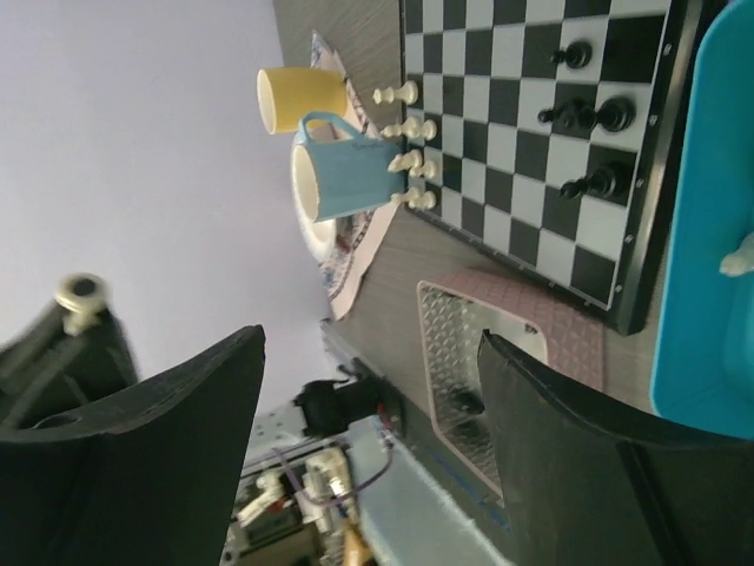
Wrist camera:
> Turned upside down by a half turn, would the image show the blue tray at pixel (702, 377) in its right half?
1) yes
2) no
2)
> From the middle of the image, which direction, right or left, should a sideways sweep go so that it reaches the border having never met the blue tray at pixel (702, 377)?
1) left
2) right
1)
